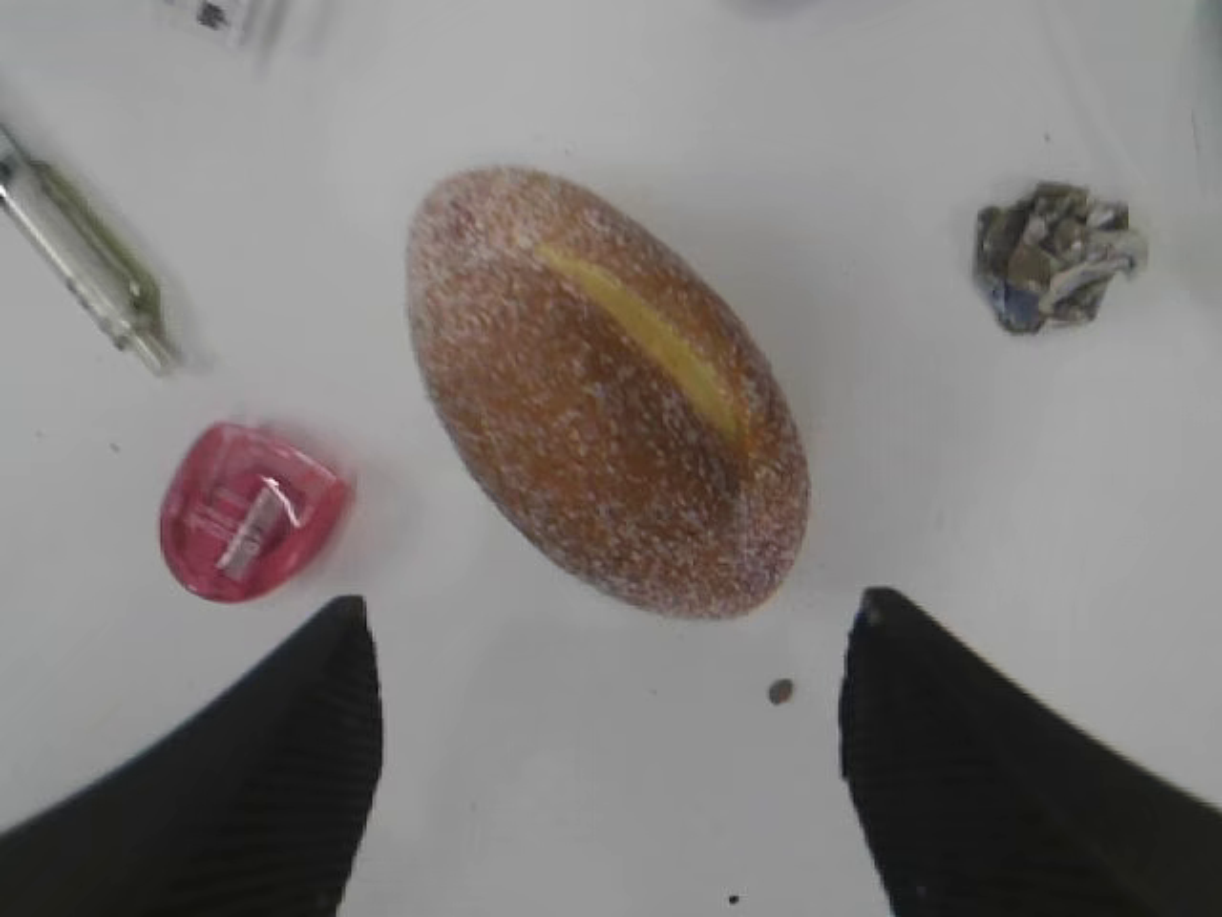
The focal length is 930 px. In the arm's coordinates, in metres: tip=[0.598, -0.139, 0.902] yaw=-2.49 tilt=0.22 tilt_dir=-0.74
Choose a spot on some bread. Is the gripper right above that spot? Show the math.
Bread: at (602, 392)
Where the gripper would land: (612, 498)
Gap right in the image: about -0.003 m
Gap up in the image: about 0.020 m
Image right, in the arm's axes = (cos(yaw), sin(yaw)) = (cos(-2.49), sin(-2.49)) = (-0.795, -0.606)
Image up, in the arm's axes = (-sin(yaw), cos(yaw)) = (0.606, -0.795)
Move = gap right * image right + gap up * image up = -0.003 * (-0.795, -0.606) + 0.020 * (0.606, -0.795) = (0.015, -0.014) m
Goal = tip + move = (0.598, -0.139) + (0.015, -0.014) = (0.613, -0.153) m
Length of the move = sqrt(0.015^2 + (-0.014)^2) = 0.021 m
Lined up (within 0.02 m)? 0.021 >= 0.02, so no
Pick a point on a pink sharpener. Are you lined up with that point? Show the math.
Pink sharpener: at (249, 512)
Where the gripper would land: (612, 498)
Gap right in the image: about -0.088 m
Gap up in the image: about -0.017 m
Image right, in the arm's axes = (cos(yaw), sin(yaw)) = (cos(-2.49), sin(-2.49)) = (-0.795, -0.606)
Image up, in the arm's axes = (-sin(yaw), cos(yaw)) = (0.606, -0.795)
Move = gap right * image right + gap up * image up = -0.088 * (-0.795, -0.606) + (-0.017) * (0.606, -0.795) = (0.060, 0.067) m
Goal = tip + move = (0.598, -0.139) + (0.060, 0.067) = (0.658, -0.072) m
Length of the move = sqrt(0.060^2 + 0.067^2) = 0.090 m
Lined up (within 0.02 m)? 0.090 >= 0.02, so no
